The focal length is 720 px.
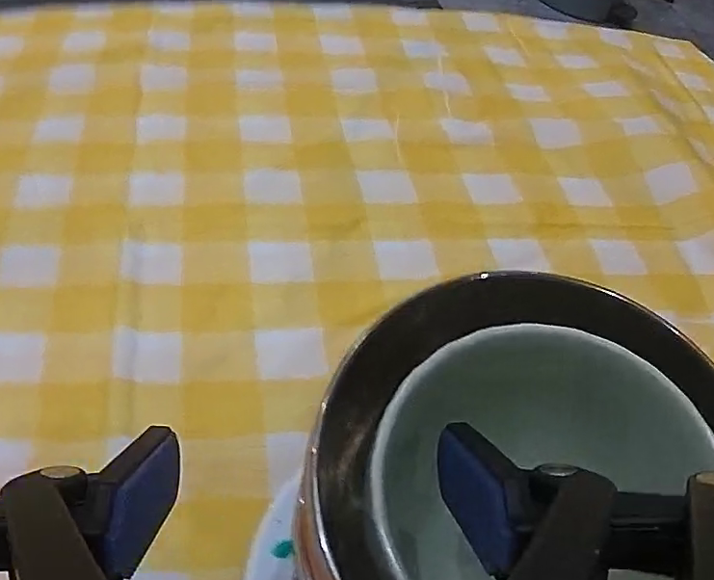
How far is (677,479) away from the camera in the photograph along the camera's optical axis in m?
0.176

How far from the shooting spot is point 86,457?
10.48 inches

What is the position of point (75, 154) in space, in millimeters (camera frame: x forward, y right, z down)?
(387, -161, -78)

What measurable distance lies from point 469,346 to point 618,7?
1.717 metres

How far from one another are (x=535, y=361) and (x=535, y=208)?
0.243m

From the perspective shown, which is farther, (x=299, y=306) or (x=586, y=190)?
(x=586, y=190)

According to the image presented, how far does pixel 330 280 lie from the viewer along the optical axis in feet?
1.150

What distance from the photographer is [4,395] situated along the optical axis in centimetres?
27.8

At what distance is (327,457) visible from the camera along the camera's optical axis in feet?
0.513

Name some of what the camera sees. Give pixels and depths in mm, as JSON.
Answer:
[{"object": "checked tablecloth", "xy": [16, 224], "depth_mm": 345}, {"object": "pale green bowl", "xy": [546, 435], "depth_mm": 192}]

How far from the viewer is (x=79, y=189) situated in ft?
1.207

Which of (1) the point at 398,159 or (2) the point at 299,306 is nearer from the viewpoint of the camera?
(2) the point at 299,306

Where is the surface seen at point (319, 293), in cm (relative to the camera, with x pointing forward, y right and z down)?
(34.4, -1.8, 0.2)

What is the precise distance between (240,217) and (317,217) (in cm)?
4.1

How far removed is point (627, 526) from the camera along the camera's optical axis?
0.095 metres

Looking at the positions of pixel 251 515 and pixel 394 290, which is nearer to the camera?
pixel 251 515

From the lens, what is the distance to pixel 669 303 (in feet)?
1.236

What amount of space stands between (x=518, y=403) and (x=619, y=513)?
93 millimetres
